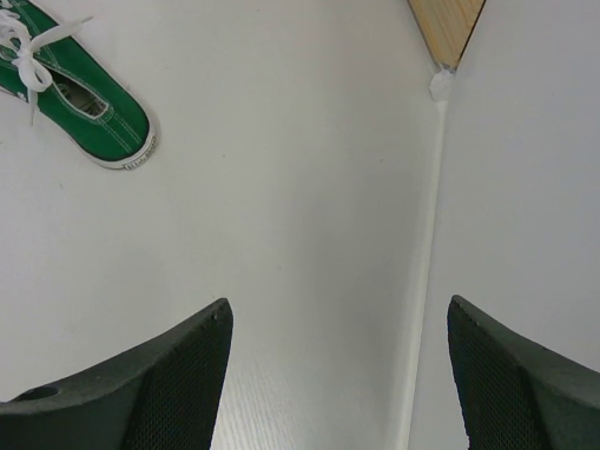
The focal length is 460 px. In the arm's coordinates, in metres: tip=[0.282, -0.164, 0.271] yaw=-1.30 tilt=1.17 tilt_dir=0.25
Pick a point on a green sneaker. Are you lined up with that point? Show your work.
Green sneaker: pixel (19, 52)
Spot straight below the gripper: (327, 357)
Error right in the image ≈ -0.248 m
Error up in the image ≈ 0.233 m
Image right, in the arm's axes = (cos(yaw), sin(yaw)) = (cos(-1.30), sin(-1.30)) = (0.267, -0.964)
Image up, in the arm's axes = (-sin(yaw), cos(yaw)) = (0.964, 0.267)
Move = error right × image right + error up × image up = -0.248 × (0.267, -0.964) + 0.233 × (0.964, 0.267) = (0.158, 0.301) m
Goal = tip + move = (0.282, -0.164) + (0.158, 0.301) = (0.440, 0.137) m
Distance to move = √(0.158² + 0.301²) = 0.340 m
Lined up (within 0.02 m)? 0.340 ≥ 0.02, so no
